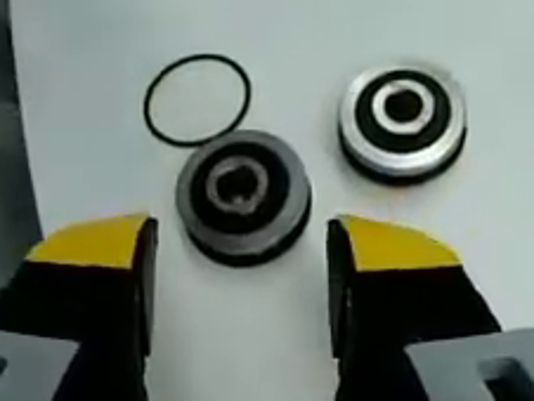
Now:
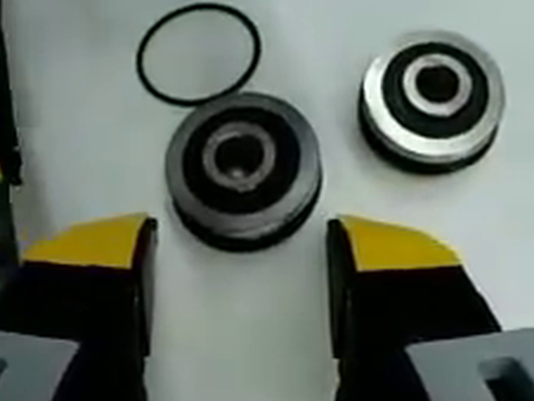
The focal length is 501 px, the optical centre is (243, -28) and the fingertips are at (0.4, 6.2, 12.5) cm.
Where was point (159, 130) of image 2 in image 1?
[167, 169]
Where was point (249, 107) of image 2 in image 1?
[243, 142]
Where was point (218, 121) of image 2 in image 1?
[218, 157]
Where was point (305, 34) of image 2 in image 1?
[284, 70]
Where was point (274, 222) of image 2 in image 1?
[272, 237]
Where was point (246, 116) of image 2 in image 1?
[242, 151]
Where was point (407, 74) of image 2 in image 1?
[376, 100]
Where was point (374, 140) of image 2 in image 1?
[353, 160]
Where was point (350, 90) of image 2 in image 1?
[329, 119]
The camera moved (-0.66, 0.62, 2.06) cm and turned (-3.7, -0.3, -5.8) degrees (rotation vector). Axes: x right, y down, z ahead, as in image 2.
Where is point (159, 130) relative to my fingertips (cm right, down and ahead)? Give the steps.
In image 1: (167, 169)
Lens distortion: too large to triangulate
Depth by eye: about 15.4 cm
Right of the camera: about -2.7 cm
Down from the camera: about 5.1 cm
From the fingertips = (right, down, depth) - fingertips = (-2.7, 5.1, 15.4) - (0.4, 6.2, 12.5) = (-3.1, -1.1, 2.9) cm
Would closing now pinch that exact spot? no
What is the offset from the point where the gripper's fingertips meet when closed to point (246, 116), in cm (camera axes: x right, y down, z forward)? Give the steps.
In image 1: (242, 151)
Lens distortion: too large to triangulate
Depth by eye: about 13.5 cm
Right of the camera = (x - centre x) * depth / focal length = (246 - 243) * 13.5 / 501 = 0.1 cm
Down from the camera = (y - centre y) * depth / focal length = (116 - (-28)) * 13.5 / 501 = 3.9 cm
From the fingertips = (right, down, depth) - fingertips = (0.1, 3.9, 13.5) - (0.4, 6.2, 12.5) = (-0.3, -2.3, 1.0) cm
Would closing now pinch that exact spot? no
